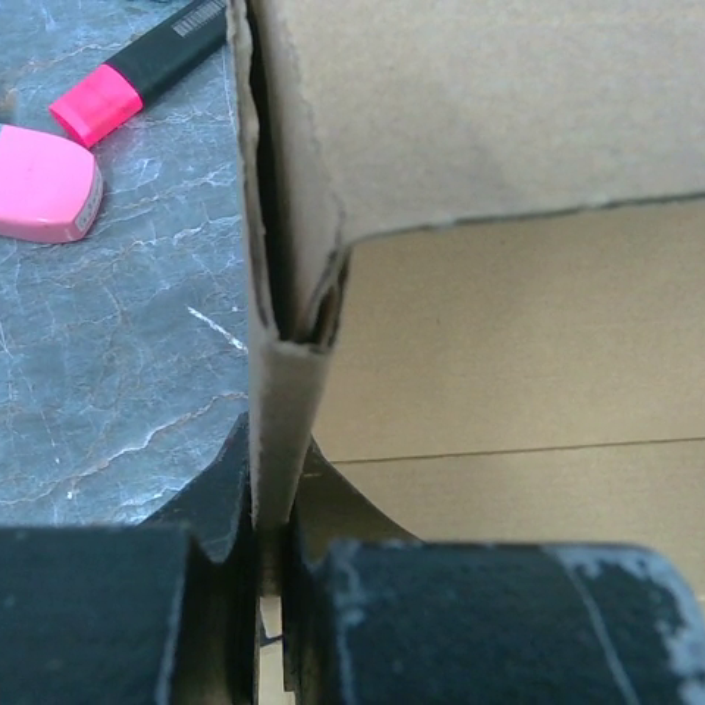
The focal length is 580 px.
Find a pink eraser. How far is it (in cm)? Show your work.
Pixel: (28, 184)
Edges: (17, 237), (38, 132)
Apparent span = √((38 - 17)² + (237 - 132)²) = 107 px
Actual span ≈ 4.4 cm
Distance = focal length · actual span / apparent span = 580 · 4.4 / 107 = 23.9 cm
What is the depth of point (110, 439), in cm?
22.5
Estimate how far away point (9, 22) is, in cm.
27.5
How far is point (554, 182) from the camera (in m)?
0.046
